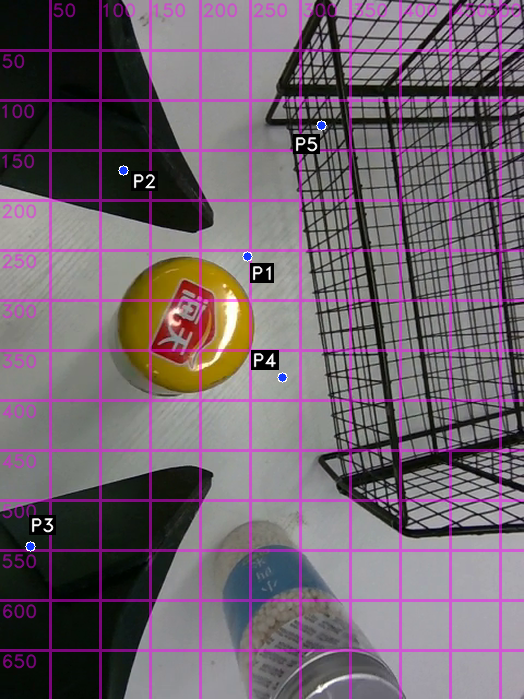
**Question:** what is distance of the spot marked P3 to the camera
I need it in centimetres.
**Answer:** It's about 8.8 centimeters away.

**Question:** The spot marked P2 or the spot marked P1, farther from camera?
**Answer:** My answer is the spot marked P1.

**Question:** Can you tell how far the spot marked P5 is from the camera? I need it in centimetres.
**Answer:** I'd estimate 31.0 centimeters.

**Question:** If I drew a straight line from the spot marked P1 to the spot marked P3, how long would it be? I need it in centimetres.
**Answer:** Roughly 23.5 centimeters.

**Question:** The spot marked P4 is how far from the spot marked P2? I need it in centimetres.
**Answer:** Around 21.4 centimeters.

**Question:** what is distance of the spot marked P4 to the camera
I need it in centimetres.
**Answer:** Roughly 30.2 centimeters from the viewpoint.

